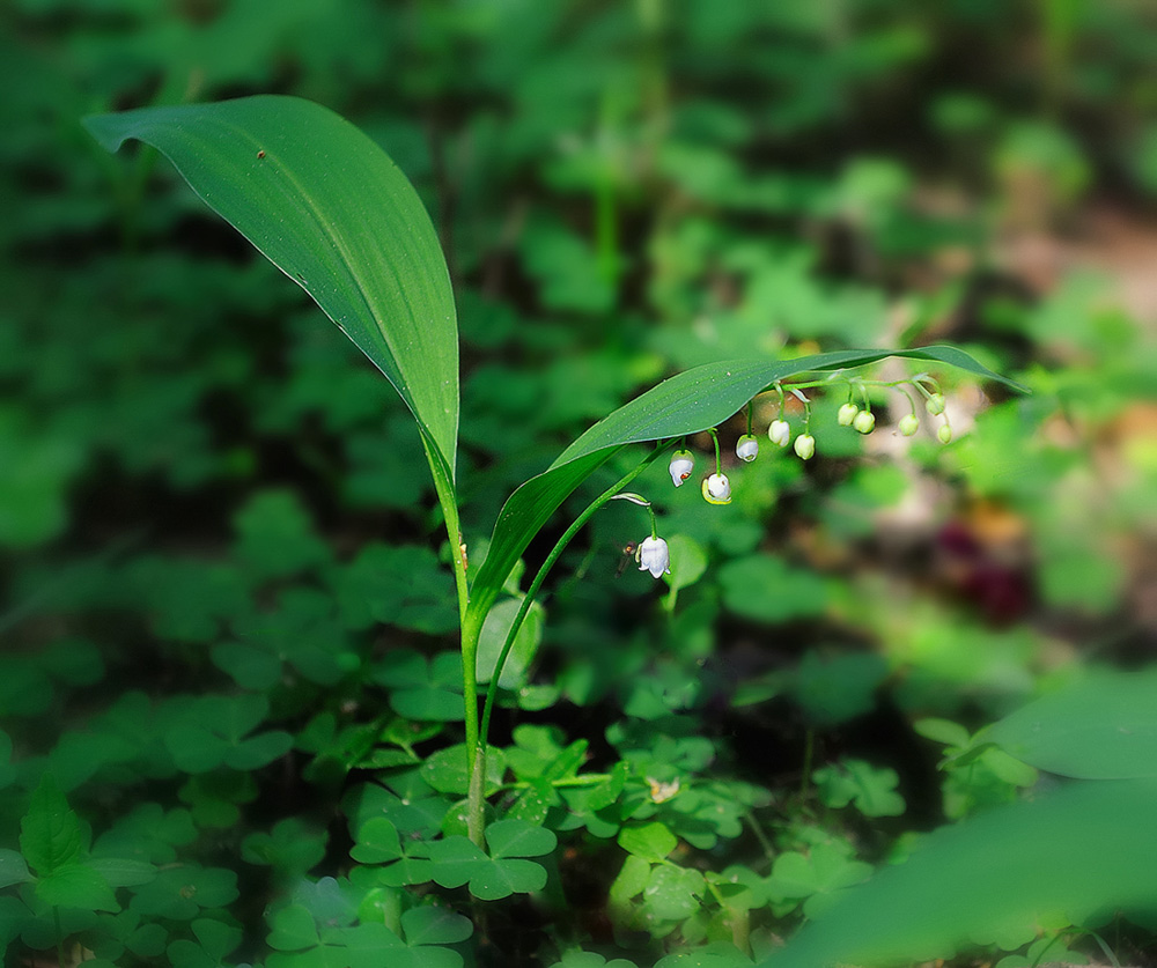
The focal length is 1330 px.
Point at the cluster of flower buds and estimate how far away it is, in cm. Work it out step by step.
Location: (805, 438)
Endpoints: (671, 473), (940, 392)
Apparent size = sqrt((940 - 671)^2 + (473 - 392)^2) = 281 px
Real size ≈ 6.8 cm
Distance = focal length * real size / apparent size = 1330 * 6.8 / 281 = 32.2 cm
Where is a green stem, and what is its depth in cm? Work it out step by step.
Location: (461, 586)
Endpoints: (422, 434), (478, 843)
Apparent size = sqrt((478 - 422)^2 + (843 - 434)^2) = 413 px
Real size ≈ 9.9 cm
Distance = focal length * real size / apparent size = 1330 * 9.9 / 413 = 31.9 cm
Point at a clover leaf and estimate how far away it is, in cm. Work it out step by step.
Location: (223, 734)
Endpoints: (164, 734), (292, 737)
Apparent size = sqrt((292 - 164)^2 + (737 - 734)^2) = 128 px
Real size ≈ 3.5 cm
Distance = focal length * real size / apparent size = 1330 * 3.5 / 128 = 36.4 cm
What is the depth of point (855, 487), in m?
0.446
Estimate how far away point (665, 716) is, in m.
0.388
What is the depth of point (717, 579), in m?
0.417
